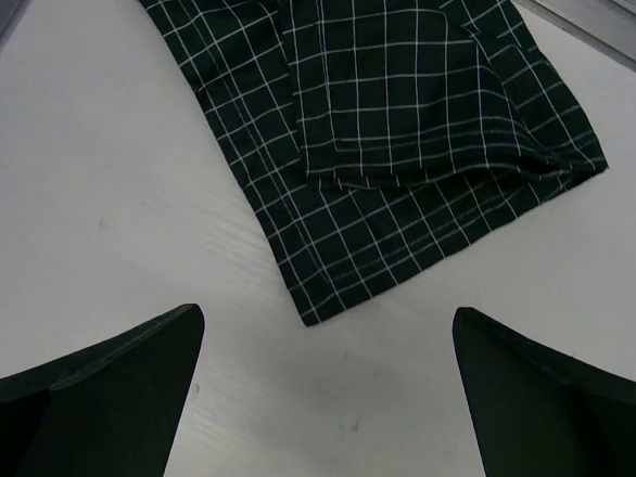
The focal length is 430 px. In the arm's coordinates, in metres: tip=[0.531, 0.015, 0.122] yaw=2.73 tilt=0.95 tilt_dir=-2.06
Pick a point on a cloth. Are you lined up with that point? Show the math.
Cloth: pixel (386, 130)
Spot straight below the gripper: (315, 306)
Error right in the picture ≈ 0.039 m
Error up in the picture ≈ 0.100 m
Picture right, in the arm's axes = (cos(yaw), sin(yaw)) = (cos(2.73), sin(2.73)) = (-0.916, 0.400)
Picture up, in the arm's axes = (-sin(yaw), cos(yaw)) = (-0.400, -0.916)
Move = error right * picture right + error up * picture up = 0.039 * (-0.916, 0.400) + 0.100 * (-0.400, -0.916) = (-0.076, -0.076) m
Target = tip + move = (0.531, 0.015) + (-0.076, -0.076) = (0.455, -0.061) m
Length of the move = sqrt((-0.076)^2 + (-0.076)^2) = 0.107 m
Lined up (within 0.02 m)? 0.107 >= 0.02, so no
